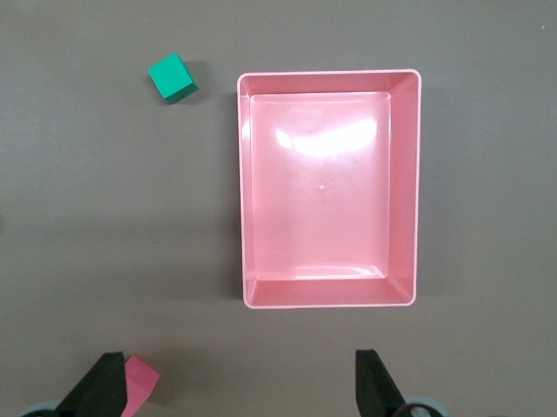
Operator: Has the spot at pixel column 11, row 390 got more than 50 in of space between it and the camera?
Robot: No.
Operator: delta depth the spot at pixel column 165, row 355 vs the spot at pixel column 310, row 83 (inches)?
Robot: Approx. 4.2 in.
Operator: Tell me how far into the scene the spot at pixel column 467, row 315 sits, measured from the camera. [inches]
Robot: Approx. 25.7 in.
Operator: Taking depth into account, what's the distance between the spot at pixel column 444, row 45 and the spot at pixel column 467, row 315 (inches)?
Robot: Approx. 17.1 in.
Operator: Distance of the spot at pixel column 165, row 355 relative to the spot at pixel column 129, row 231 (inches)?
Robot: Approx. 8.8 in.
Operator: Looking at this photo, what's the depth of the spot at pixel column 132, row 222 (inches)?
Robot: Approx. 24.9 in.
